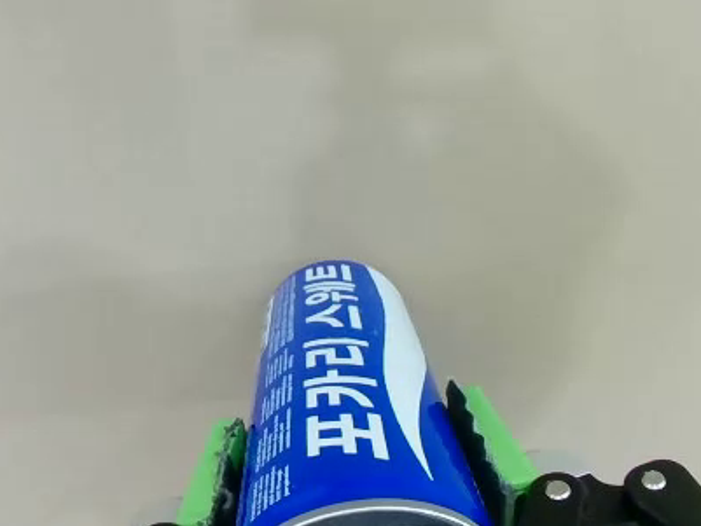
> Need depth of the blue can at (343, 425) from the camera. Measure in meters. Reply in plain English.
The z-distance from the camera to the blue can at (343, 425) is 0.117 meters.
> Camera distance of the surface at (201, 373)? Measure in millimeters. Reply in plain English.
The camera sees the surface at (201, 373) at a depth of 234 millimeters.
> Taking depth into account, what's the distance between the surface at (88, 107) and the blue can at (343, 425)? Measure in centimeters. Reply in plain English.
distance from the surface at (88, 107) to the blue can at (343, 425) is roughly 14.8 centimeters
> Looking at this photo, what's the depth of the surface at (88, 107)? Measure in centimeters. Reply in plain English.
From the viewpoint of this photo, the surface at (88, 107) is 20.1 centimeters away.
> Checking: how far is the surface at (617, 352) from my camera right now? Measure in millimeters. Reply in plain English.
Along the camera's viewing axis, the surface at (617, 352) is 243 millimeters out.
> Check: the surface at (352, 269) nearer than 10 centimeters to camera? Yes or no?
no
